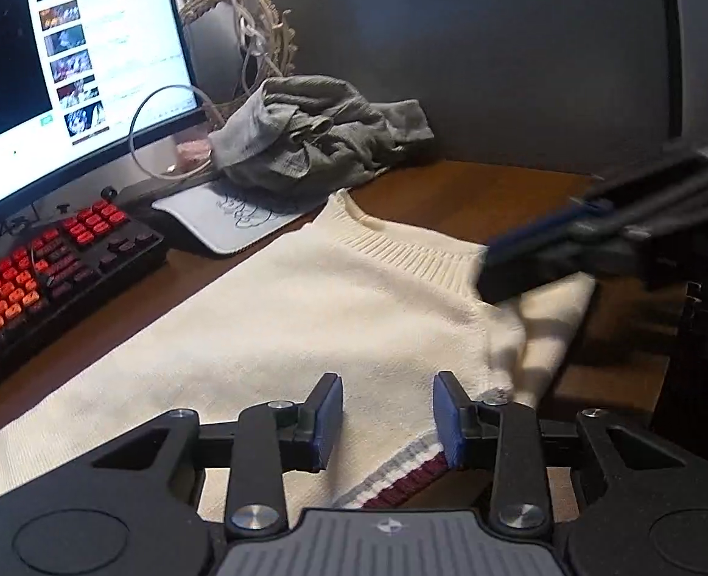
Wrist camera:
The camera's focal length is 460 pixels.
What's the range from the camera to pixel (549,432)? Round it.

9 centimeters

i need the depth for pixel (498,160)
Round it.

41 centimeters

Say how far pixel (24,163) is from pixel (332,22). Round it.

36 centimeters

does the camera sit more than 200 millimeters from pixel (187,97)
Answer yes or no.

Yes

